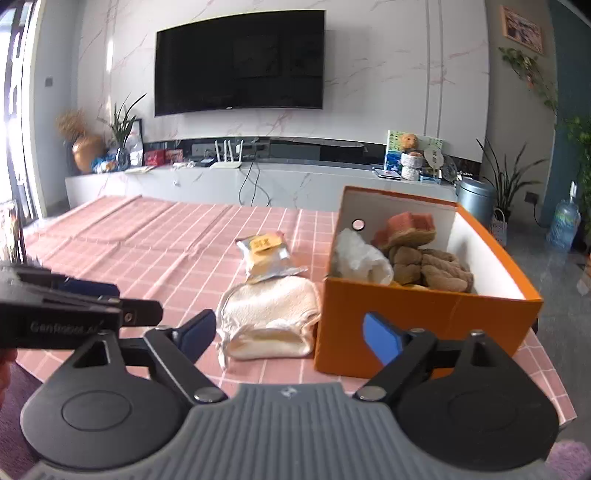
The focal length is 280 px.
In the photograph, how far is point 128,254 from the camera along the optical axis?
0.450 m

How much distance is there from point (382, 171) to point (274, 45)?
1046 mm

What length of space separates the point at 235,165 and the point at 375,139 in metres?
0.909

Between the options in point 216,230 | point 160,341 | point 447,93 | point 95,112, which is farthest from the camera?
point 95,112

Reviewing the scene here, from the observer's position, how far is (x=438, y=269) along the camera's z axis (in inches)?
13.28

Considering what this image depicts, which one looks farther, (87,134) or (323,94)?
(87,134)

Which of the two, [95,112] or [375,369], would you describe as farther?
[95,112]

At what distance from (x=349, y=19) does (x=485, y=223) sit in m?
1.498

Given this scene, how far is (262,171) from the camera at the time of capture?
1.579 meters

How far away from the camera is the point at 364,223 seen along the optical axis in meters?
0.468

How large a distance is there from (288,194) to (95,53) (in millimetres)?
2214

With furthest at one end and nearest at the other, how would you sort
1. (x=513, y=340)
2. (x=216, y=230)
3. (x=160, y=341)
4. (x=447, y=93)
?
(x=447, y=93) > (x=216, y=230) > (x=513, y=340) > (x=160, y=341)

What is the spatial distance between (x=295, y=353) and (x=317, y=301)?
0.264 ft

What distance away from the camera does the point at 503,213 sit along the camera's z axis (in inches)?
56.74

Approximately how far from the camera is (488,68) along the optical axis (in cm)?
122.0

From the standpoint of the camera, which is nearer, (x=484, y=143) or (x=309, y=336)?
(x=309, y=336)

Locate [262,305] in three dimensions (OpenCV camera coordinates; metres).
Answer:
(-0.035, 0.068, 0.325)

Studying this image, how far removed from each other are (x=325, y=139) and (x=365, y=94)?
0.403 metres

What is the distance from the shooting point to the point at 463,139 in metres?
1.504

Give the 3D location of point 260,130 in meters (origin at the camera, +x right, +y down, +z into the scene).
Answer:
(-0.204, -0.776, 1.714)

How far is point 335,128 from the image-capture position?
164.0 centimetres

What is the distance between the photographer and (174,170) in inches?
64.81

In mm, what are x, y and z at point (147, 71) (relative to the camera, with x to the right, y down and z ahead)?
(-1100, -1342, 1576)
